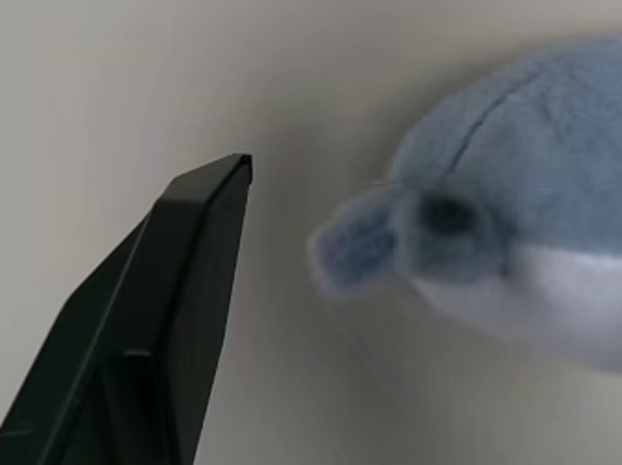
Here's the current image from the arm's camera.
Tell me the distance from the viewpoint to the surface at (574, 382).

19.3 centimetres.

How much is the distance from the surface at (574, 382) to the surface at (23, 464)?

15.7 centimetres.

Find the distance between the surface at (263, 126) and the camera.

20.7 centimetres.

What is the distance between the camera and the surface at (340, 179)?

20.3 centimetres.

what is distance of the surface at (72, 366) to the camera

8.1 centimetres.

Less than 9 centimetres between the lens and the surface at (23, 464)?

Yes.

